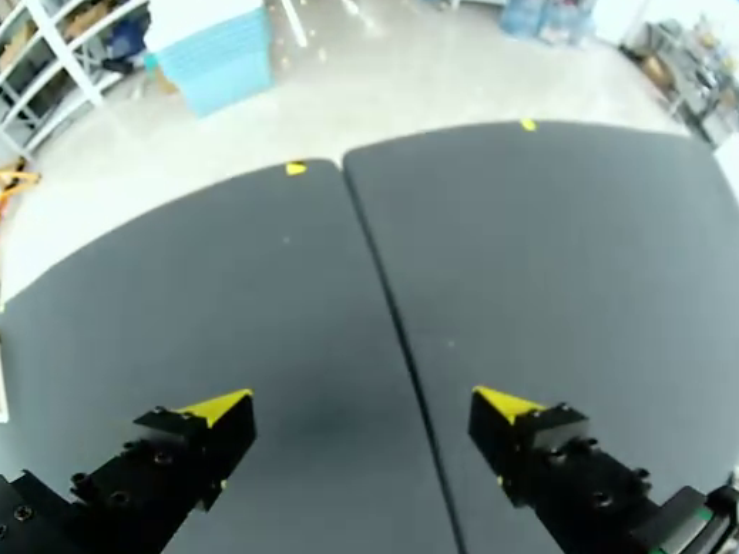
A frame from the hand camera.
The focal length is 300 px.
Need the farther of the surface at (323, 165) and the table @ (319, 285) from the camera. -> surface at (323, 165)
Between the surface at (406, 533) and the surface at (181, 173), what's closest to the camera? -> surface at (406, 533)
how far is it the table @ (319, 285) to the surface at (181, 173)
Use cm. Round it. Number only. -> 136
The surface at (239, 520) further away than the surface at (389, 103)? -> nope
Find out if the surface at (285, 449) is farther than 30 cm from the camera -> nope
Checking: how far is the surface at (406, 136) from my camera right now (cm)? Round it. Number only. -> 28
